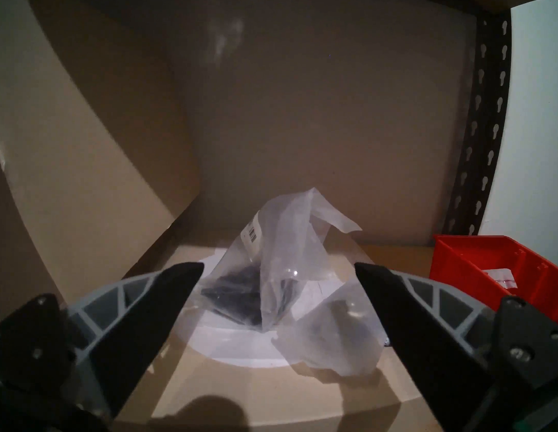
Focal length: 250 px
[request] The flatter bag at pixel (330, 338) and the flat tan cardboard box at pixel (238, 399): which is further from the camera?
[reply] the flatter bag
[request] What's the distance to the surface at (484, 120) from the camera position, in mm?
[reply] 308 mm
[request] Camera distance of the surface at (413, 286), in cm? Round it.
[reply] 8 cm
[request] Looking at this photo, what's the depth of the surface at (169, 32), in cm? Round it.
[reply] 28 cm
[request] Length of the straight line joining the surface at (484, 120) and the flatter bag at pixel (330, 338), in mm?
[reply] 376 mm
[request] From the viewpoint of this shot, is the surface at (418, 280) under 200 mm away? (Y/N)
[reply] Y
